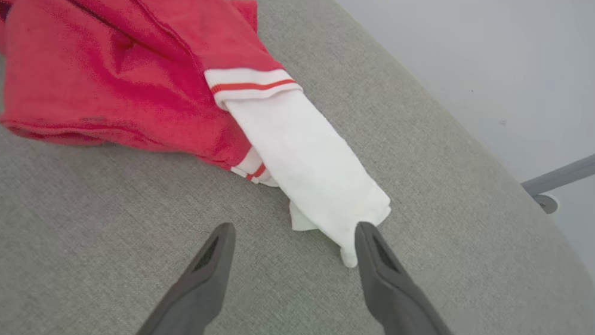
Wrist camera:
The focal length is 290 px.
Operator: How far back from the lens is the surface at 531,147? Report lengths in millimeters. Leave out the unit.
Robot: 443
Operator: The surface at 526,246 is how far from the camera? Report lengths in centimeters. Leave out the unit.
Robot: 28.2
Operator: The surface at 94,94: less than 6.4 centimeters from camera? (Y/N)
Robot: N
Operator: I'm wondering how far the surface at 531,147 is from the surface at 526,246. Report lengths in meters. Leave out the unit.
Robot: 0.231
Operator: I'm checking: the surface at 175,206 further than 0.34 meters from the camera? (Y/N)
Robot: N
